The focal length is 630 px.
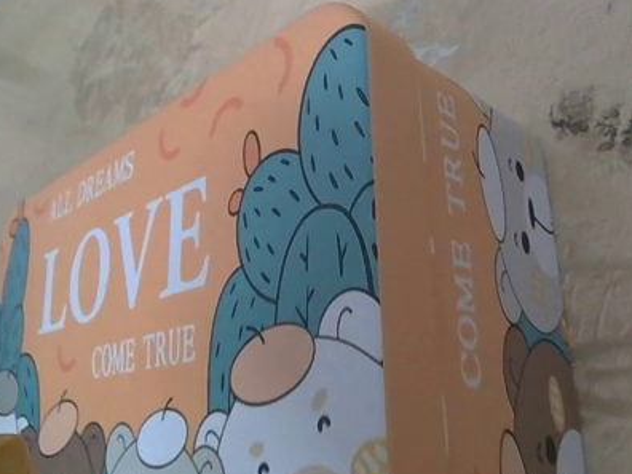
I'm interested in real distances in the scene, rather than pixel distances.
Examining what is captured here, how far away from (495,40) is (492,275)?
0.086 m

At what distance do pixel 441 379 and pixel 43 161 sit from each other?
0.386 metres

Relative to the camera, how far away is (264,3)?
0.267 metres

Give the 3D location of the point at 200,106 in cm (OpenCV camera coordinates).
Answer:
(-2.6, -3.0, 14.4)

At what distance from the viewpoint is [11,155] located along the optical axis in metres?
0.474

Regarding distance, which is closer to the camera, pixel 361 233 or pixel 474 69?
pixel 361 233

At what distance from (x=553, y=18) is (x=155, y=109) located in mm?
212

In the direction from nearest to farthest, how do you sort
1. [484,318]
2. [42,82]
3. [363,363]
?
[363,363] < [484,318] < [42,82]

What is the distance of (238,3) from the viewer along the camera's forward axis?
0.282 metres

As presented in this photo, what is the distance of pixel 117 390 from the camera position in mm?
146

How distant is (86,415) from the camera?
0.154 m

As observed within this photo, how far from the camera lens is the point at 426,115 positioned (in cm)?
11.8

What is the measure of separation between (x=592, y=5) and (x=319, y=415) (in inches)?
4.95

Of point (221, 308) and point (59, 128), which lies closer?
point (221, 308)

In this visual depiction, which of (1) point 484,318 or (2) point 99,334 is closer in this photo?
(1) point 484,318

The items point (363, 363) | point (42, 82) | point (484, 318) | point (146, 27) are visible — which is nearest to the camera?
point (363, 363)

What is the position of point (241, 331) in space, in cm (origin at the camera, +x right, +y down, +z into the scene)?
(-1.4, 1.7, 11.7)

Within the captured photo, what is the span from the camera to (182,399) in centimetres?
12.7

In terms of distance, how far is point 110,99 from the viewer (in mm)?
363

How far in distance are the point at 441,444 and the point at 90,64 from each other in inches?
14.40

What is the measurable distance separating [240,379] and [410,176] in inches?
1.88

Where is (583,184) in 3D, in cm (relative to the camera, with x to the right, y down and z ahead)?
(6.5, -1.3, 15.0)

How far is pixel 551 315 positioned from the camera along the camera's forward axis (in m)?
0.139
